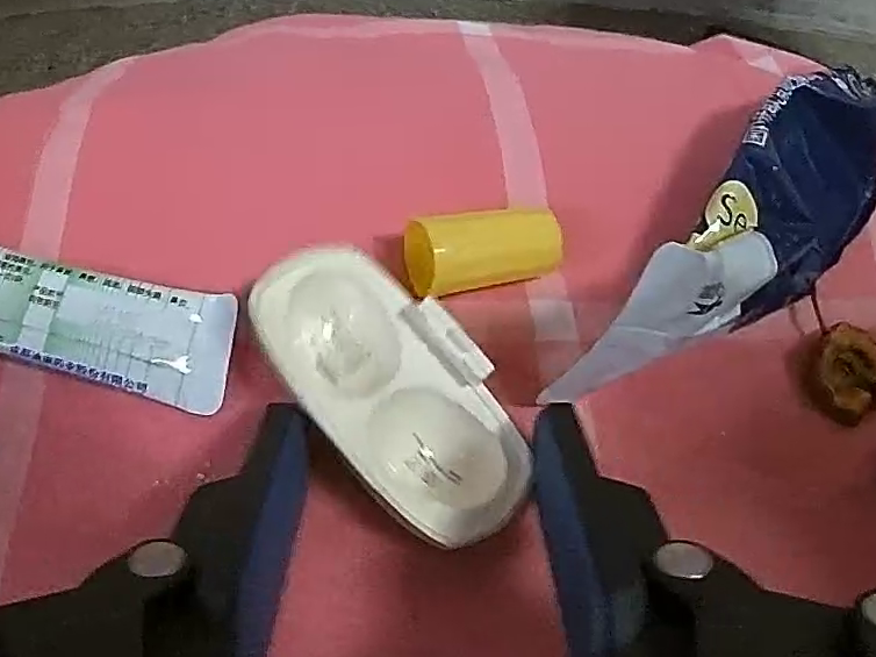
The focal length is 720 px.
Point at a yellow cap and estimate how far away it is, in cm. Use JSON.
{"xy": [451, 254], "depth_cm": 13.4}
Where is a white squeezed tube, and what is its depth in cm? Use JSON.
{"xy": [160, 343], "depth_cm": 12.1}
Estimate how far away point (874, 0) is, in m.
1.10
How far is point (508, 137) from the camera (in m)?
0.17
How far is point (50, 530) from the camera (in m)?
0.10
